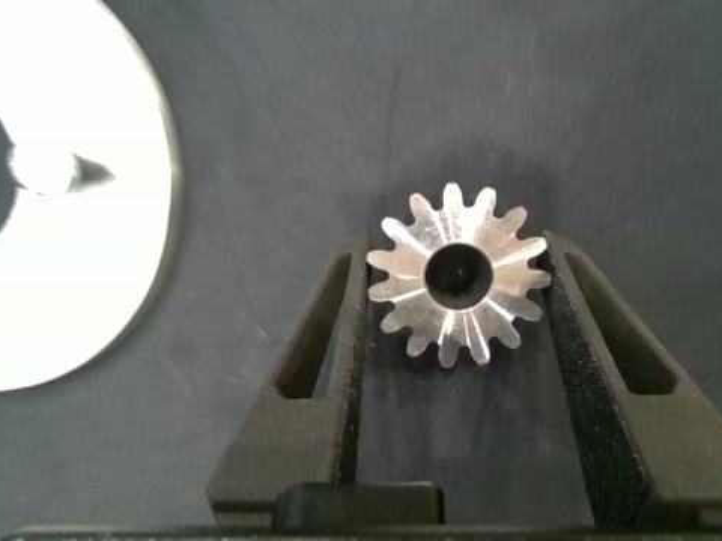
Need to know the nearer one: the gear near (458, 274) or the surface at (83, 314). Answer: gear near (458, 274)
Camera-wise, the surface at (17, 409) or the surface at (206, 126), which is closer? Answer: surface at (206, 126)
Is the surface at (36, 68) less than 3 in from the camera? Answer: no
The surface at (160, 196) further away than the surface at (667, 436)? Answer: yes
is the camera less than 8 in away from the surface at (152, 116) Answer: yes
